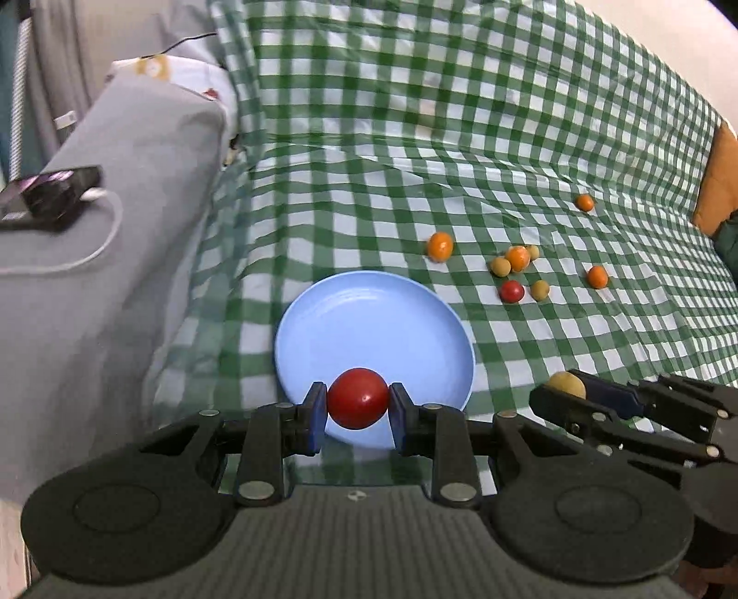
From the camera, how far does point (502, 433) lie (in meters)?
0.09

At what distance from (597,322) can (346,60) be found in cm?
59.6

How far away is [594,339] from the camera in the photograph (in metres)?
0.40

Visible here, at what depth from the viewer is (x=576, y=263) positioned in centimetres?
48.6

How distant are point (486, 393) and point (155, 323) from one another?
345 millimetres

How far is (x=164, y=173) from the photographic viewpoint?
0.31m

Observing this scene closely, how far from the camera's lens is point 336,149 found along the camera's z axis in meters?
0.58

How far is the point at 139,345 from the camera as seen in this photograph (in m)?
0.26

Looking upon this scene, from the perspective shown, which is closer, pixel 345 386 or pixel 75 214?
pixel 345 386

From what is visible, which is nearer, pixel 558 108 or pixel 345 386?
pixel 345 386

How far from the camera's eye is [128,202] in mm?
252

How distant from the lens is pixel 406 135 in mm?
610

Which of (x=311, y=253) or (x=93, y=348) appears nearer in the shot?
(x=93, y=348)

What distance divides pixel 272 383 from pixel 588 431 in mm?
266

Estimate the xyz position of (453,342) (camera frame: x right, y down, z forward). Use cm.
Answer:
(10.0, 3.8, 35.6)

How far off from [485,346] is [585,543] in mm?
351

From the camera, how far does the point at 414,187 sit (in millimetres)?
525

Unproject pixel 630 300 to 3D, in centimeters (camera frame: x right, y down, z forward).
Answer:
(47.3, -1.2, 46.2)

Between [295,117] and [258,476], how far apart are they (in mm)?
623

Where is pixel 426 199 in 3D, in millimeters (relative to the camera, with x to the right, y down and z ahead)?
(106, -170, 518)

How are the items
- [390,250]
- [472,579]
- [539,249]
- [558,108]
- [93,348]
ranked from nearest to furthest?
1. [472,579]
2. [93,348]
3. [390,250]
4. [539,249]
5. [558,108]

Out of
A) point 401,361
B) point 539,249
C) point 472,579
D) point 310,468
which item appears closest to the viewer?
point 472,579

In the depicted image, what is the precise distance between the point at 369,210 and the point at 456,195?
0.493 ft
